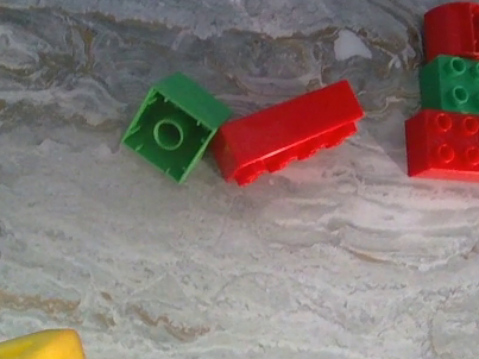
Question: Using only one horizontal arrow key, which one, right or left, walks a crosshair from the long red brick at (288,131) onto the green cube at (175,125)?
Answer: Left.

Question: Reading this image like a line of Arabic text, which would you reach first, the green cube at (175,125) or the long red brick at (288,131)?
Answer: The long red brick.

